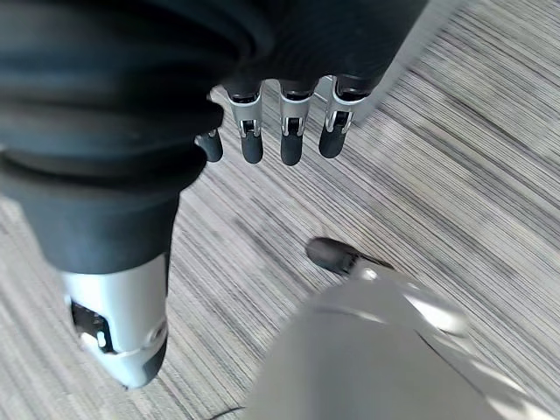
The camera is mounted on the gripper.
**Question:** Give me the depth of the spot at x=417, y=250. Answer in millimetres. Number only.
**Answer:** 561

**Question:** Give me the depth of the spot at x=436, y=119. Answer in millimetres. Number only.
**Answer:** 566

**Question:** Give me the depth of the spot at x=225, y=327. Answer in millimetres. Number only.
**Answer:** 649

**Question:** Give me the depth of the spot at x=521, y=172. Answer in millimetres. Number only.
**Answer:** 532

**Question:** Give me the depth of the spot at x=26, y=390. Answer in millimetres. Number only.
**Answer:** 773

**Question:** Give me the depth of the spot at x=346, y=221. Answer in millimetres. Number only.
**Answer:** 594

